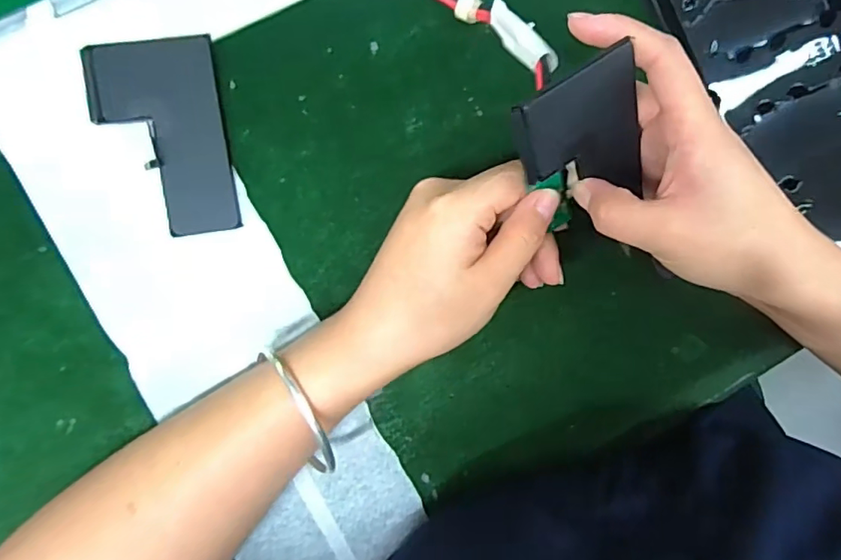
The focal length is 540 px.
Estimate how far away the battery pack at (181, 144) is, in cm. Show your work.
Opposite edges: (145, 40), (180, 237)
Physical size ≈ 10.0 cm
Size in the image = √((180 - 145)² + (237 - 40)²) = 200 px
Depth = focal length · physical size / size in the image = 540 · 10.0 / 200 = 27.0 cm
